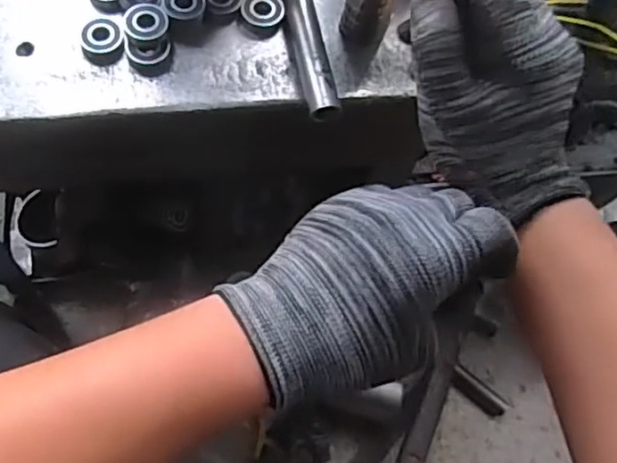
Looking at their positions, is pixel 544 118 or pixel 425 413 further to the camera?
pixel 425 413

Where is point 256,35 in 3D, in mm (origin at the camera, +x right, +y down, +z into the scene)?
(-43, -159, 504)

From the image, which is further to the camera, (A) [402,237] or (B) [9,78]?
(B) [9,78]

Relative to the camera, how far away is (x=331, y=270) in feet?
1.06

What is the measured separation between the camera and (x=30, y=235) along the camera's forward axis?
0.76 meters

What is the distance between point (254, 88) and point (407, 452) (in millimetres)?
502

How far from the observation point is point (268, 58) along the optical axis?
0.50m

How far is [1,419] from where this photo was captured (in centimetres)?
27.1

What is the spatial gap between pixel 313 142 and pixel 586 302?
505 mm

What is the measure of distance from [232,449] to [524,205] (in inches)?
22.20

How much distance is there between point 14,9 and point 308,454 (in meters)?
0.60

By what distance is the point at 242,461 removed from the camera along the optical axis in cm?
80.9

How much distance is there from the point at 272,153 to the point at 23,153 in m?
0.31

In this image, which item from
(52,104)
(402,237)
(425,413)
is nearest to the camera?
(402,237)

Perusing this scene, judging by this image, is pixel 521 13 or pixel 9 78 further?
pixel 9 78

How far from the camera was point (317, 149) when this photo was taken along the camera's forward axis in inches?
32.25

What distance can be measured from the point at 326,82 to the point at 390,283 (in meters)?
0.21

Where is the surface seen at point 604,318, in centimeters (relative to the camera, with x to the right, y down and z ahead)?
(14.0, 4.0, 34.8)

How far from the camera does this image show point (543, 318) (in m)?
0.37

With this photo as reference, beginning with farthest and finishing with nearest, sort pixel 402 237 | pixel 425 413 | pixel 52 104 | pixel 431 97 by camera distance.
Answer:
pixel 425 413 > pixel 52 104 > pixel 431 97 > pixel 402 237

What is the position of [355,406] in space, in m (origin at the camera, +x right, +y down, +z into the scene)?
(0.049, 0.204, 0.818)

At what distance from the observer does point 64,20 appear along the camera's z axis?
1.561ft

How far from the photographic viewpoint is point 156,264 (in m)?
0.85
